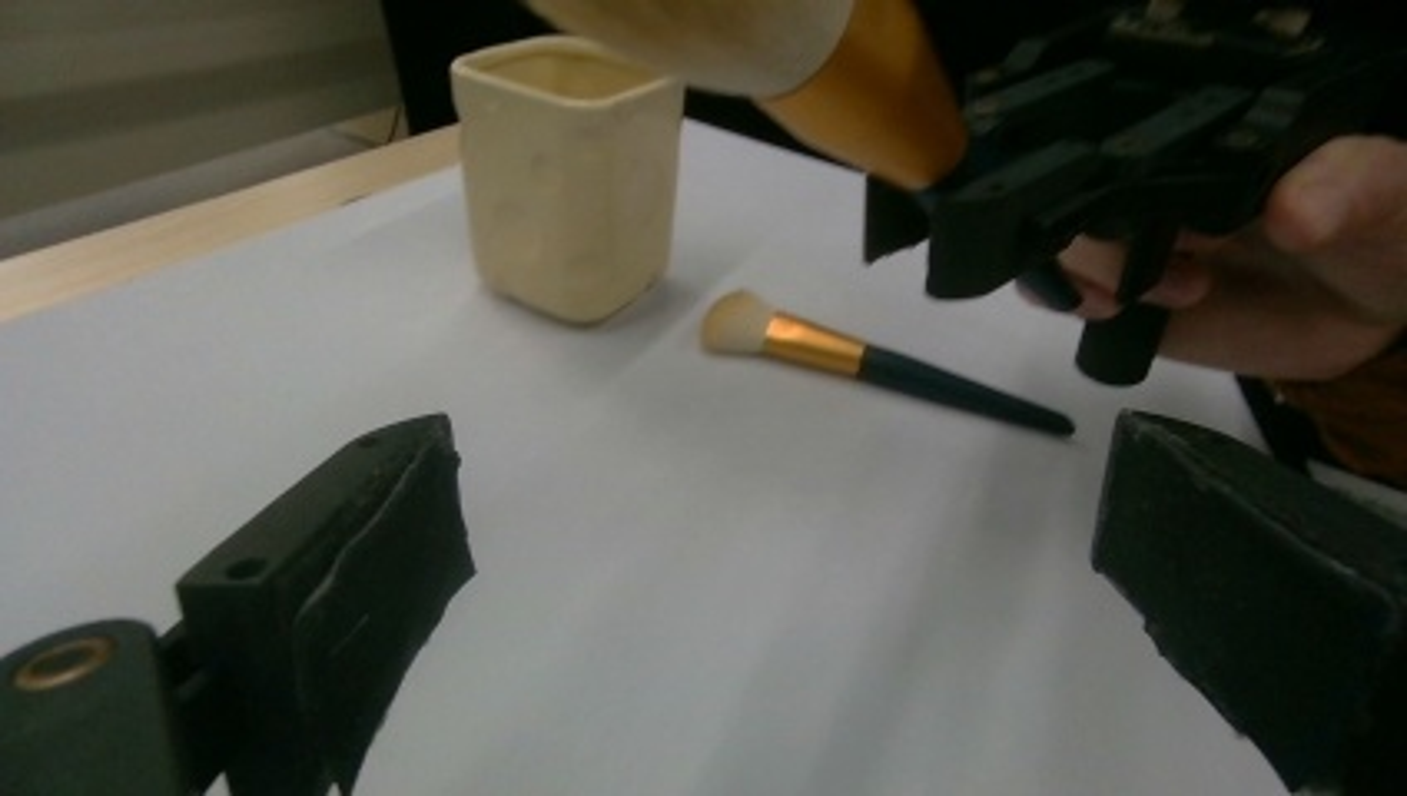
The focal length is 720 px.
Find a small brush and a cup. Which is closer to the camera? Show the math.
Small brush: at (748, 330), depth ≈ 33.7 cm
Cup: at (569, 114), depth ≈ 27.8 cm
Depths: 27.8 < 33.7
Closer: cup
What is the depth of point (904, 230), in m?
0.162
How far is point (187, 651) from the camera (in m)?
0.060
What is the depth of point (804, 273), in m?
0.413
